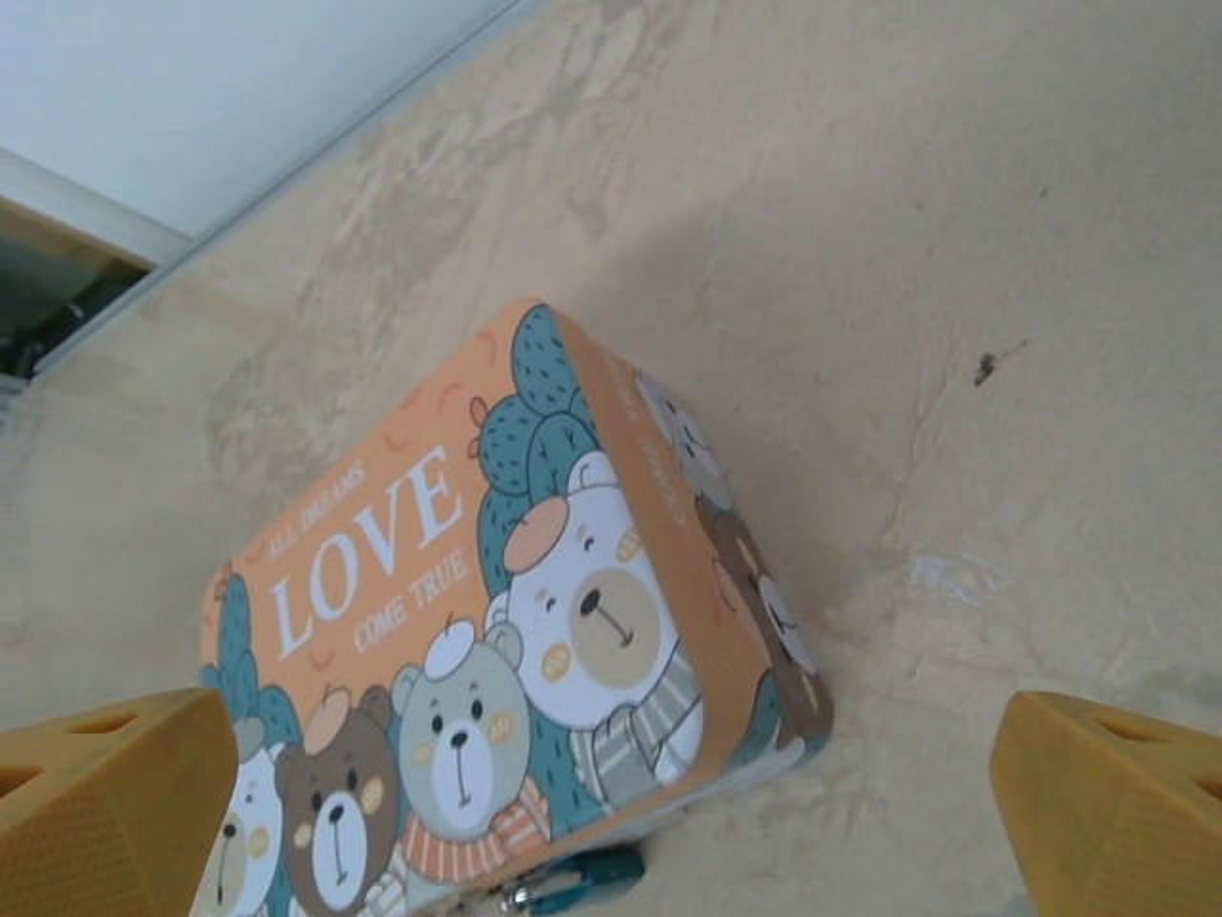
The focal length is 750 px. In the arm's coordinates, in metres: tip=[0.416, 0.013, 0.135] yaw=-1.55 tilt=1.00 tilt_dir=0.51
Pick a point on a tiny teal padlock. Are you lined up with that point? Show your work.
Tiny teal padlock: pixel (592, 877)
Spot straight below the gripper: (904, 743)
Error right in the image: about -0.082 m
Error up in the image: about -0.033 m
Image right, in the arm's axes = (cos(yaw), sin(yaw)) = (cos(-1.55), sin(-1.55)) = (0.021, -1.000)
Image up, in the arm's axes = (-sin(yaw), cos(yaw)) = (1.000, 0.021)
Move = error right * image right + error up * image up = -0.082 * (0.021, -1.000) + (-0.033) * (1.000, 0.021) = (-0.035, 0.081) m
Target = tip + move = (0.416, 0.013) + (-0.035, 0.081) = (0.381, 0.094) m
Distance to move = sqrt((-0.035)^2 + 0.081^2) = 0.088 m
Lined up (within 0.02 m)? 0.088 >= 0.02, so no
